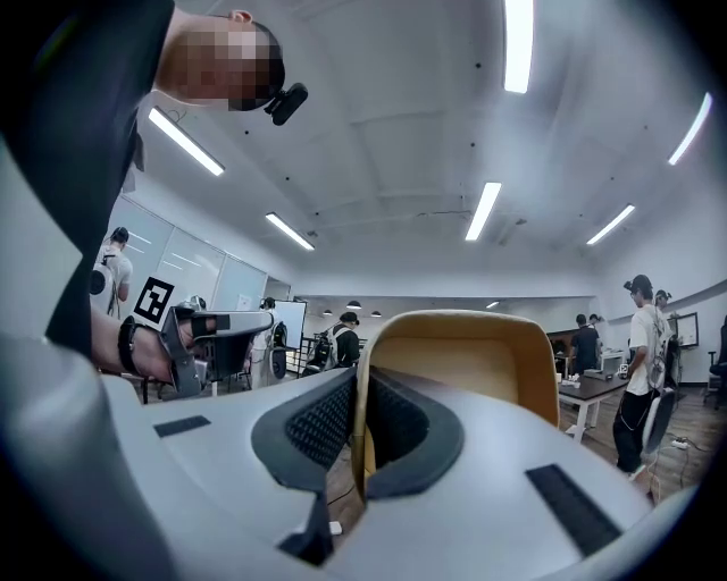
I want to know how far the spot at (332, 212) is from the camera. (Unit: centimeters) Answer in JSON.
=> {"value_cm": 370.3}
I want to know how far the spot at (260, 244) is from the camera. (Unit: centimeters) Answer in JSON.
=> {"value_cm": 381.3}
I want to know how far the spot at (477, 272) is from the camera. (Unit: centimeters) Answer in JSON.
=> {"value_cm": 352.9}
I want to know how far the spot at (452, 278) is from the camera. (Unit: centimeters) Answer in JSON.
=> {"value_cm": 367.1}
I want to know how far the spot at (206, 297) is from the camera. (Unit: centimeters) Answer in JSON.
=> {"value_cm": 255.0}
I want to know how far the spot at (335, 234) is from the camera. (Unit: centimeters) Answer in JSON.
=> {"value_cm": 452.3}
